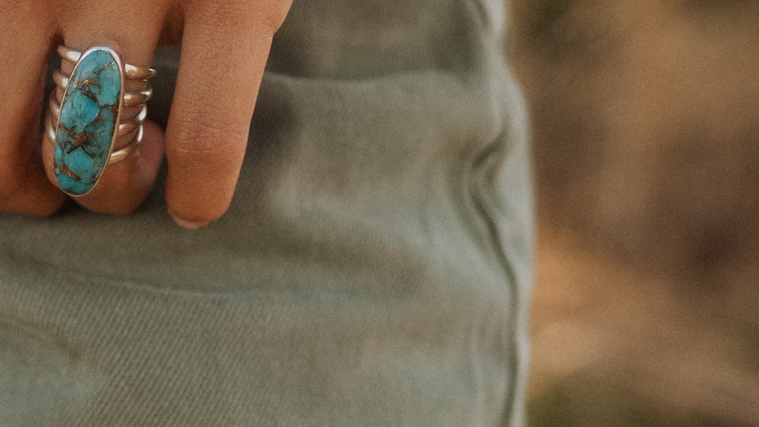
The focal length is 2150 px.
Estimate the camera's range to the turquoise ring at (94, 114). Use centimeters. 42.1 cm
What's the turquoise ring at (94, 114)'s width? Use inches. 0.7 in
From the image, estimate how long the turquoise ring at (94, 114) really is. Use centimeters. 3.1 cm
